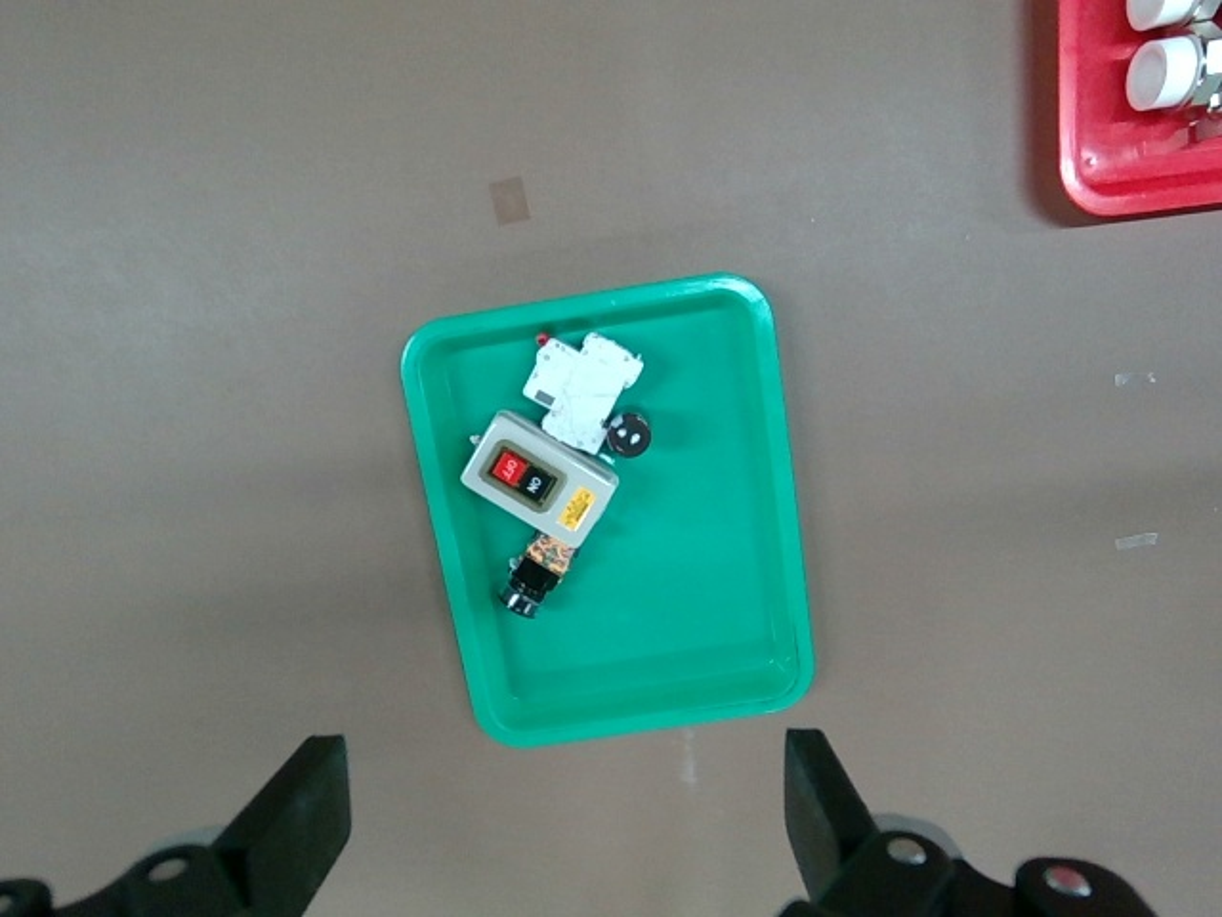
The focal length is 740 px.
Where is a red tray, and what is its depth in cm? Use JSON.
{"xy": [1131, 161], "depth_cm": 51.3}
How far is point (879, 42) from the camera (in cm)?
49.9
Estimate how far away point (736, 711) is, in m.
0.57
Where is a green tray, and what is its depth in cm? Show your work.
Position in the image: (676, 621)
Edges: (579, 296), (644, 729)
Apparent span = sqrt((644 - 579)^2 + (729 - 296)^2) = 438 px
Physical span: about 33.0 cm
Depth = focal length * physical span / apparent span = 740 * 33.0 / 438 = 55.8 cm
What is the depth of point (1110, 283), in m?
0.53
